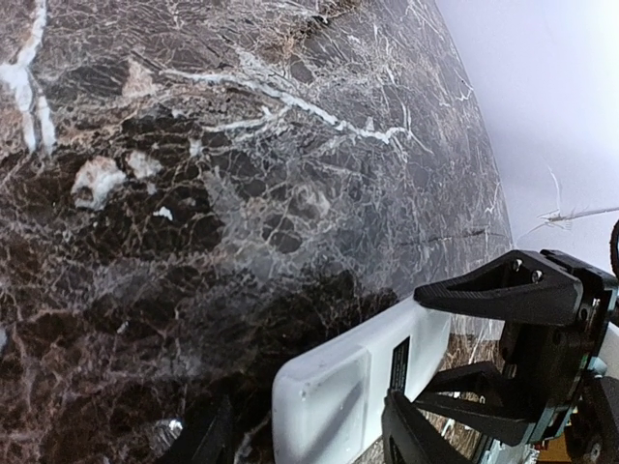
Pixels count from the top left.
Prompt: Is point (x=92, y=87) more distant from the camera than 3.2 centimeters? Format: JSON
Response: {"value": true}

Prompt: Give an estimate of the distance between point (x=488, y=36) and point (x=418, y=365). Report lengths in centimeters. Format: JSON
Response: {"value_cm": 63.5}

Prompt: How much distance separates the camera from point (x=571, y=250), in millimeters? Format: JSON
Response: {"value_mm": 518}

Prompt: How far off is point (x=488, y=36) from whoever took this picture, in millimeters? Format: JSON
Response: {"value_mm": 487}

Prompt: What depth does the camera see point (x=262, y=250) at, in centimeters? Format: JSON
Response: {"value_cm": 11.8}

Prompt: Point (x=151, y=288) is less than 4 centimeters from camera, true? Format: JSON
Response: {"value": false}

